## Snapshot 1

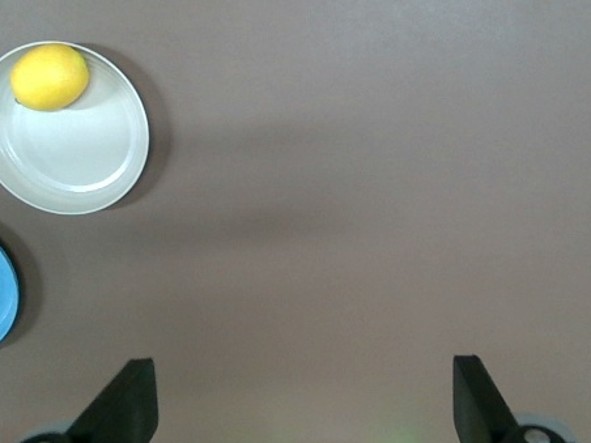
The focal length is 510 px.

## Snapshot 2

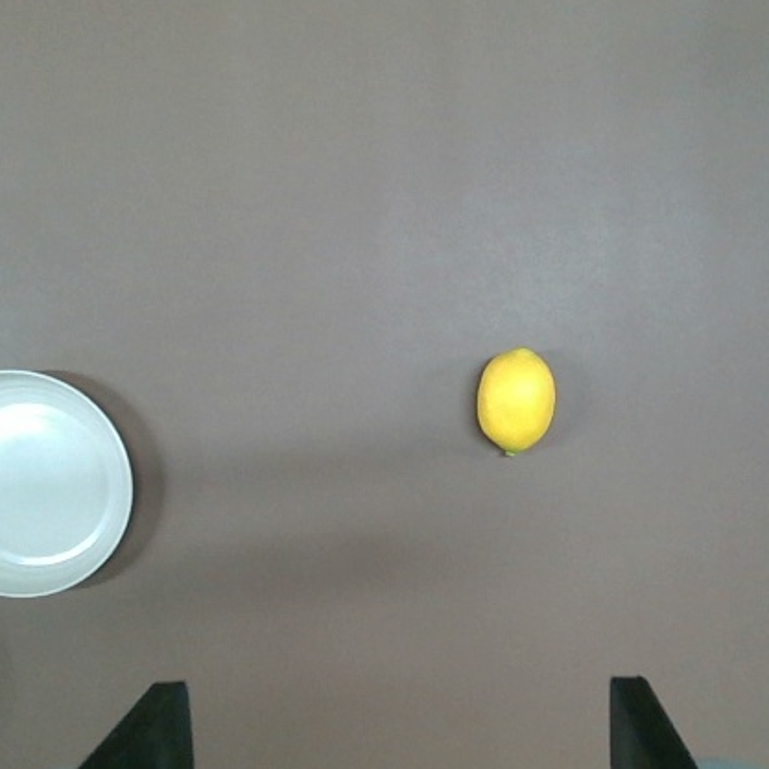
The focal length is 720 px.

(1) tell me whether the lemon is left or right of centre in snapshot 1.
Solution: Left.
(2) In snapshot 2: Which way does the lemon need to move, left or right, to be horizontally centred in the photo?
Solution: Left.
